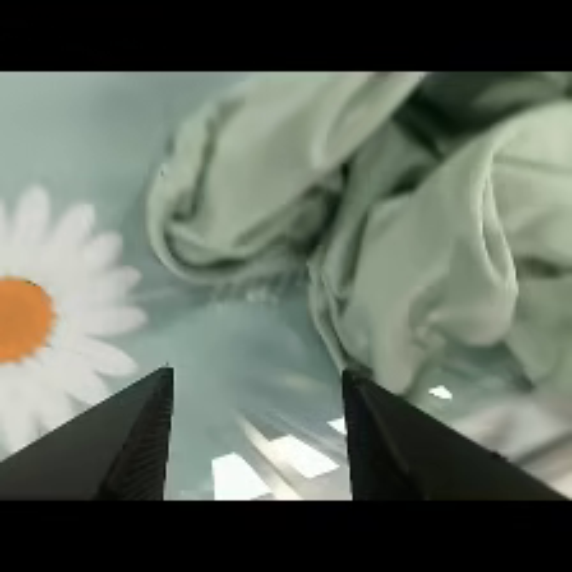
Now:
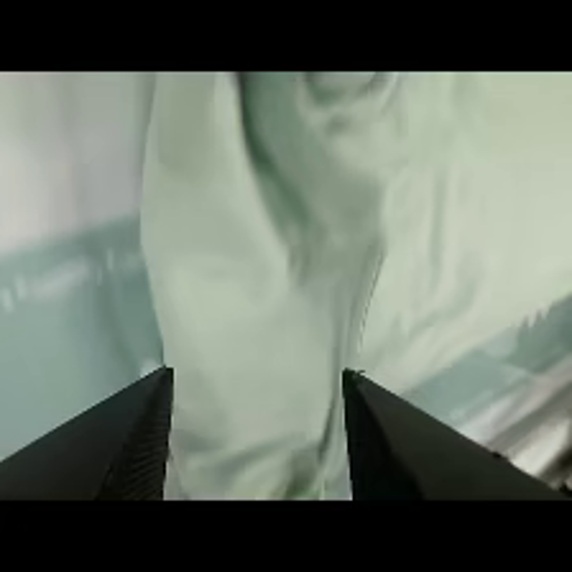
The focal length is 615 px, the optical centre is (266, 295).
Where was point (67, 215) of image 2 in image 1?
out of view
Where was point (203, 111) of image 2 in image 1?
out of view
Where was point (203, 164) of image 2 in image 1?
out of view
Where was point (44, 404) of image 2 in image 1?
out of view
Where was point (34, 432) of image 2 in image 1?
out of view
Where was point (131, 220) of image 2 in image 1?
out of view
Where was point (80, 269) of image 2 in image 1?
out of view
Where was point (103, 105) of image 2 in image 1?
out of view
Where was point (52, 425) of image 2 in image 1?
out of view
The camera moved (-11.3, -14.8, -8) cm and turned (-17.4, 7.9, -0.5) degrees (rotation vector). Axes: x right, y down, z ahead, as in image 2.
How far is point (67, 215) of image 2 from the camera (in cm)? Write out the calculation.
Match in image 1: out of view, so can't triangulate
Depth ≈ 22.8 cm
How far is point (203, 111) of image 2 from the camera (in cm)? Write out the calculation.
Match in image 1: out of view, so can't triangulate
Depth ≈ 24.9 cm
